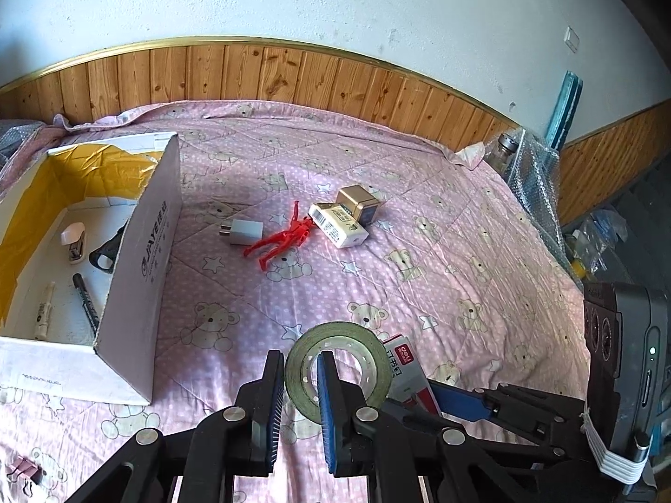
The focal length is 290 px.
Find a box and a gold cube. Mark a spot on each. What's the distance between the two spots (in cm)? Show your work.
Box: pixel (151, 268), depth: about 25.2 cm
Gold cube: pixel (358, 203), depth: about 40.1 cm
Gap across the image: about 25.3 cm
Depth gap = 40.1 - 25.2 = 14.9 cm
Total distance = sqrt(gap across the image^2 + depth gap^2) = sqrt(25.3^2 + 14.9^2) = 29.4 cm
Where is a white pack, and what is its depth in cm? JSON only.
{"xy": [339, 226], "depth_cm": 37.8}
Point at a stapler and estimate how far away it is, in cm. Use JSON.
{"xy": [74, 242], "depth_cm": 28.6}
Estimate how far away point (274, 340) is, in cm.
29.4
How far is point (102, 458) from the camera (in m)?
0.179
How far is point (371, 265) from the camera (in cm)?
38.9
